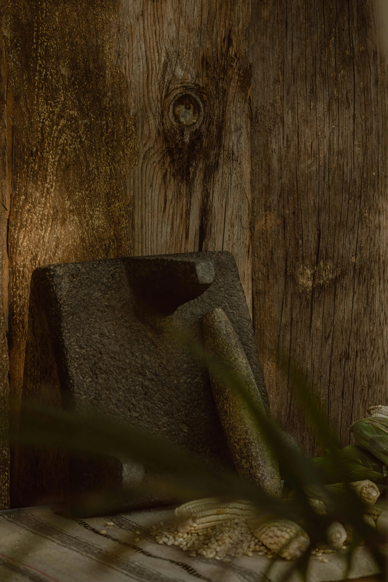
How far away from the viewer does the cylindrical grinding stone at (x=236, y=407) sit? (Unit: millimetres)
The depth is 1011 millimetres.
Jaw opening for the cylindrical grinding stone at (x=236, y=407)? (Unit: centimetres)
Close to 6 centimetres.
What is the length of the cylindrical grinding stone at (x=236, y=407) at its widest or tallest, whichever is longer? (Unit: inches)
I'd say 10 inches.
